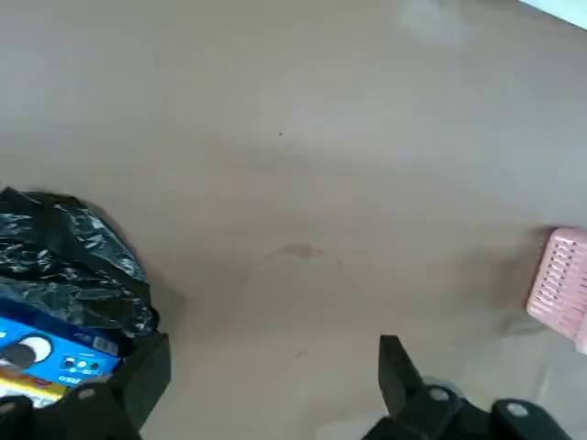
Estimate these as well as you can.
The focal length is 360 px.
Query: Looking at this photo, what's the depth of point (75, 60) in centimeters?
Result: 41.7 cm.
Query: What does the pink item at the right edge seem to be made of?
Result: Molded plastic
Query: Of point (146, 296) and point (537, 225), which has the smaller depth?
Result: Point (146, 296).
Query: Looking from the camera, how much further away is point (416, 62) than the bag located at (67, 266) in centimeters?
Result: 19.5 cm.
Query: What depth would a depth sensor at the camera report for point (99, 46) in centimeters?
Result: 42.2 cm.
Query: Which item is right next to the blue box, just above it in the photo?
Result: The black bag
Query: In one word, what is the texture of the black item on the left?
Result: Wrinkled
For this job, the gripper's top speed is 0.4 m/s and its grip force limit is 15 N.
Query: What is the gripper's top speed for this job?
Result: The gripper's top speed is 0.4 m/s.
